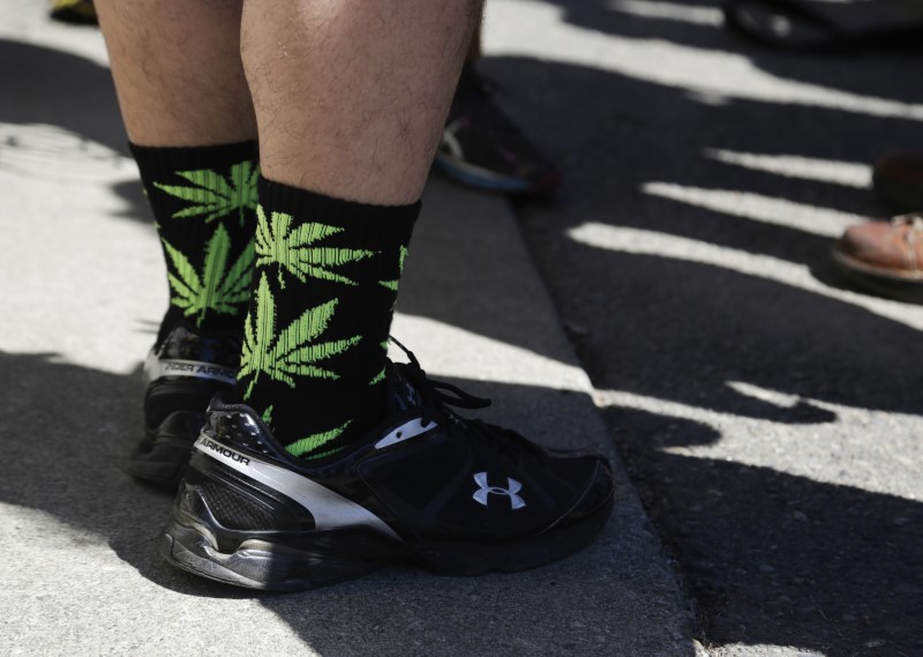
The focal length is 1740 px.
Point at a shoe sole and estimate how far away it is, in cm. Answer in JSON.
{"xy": [357, 555], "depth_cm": 115.0}
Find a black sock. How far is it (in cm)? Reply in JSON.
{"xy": [321, 314], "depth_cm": 110.0}
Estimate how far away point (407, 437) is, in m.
1.151
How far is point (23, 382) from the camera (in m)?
1.394
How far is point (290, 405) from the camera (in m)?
1.120
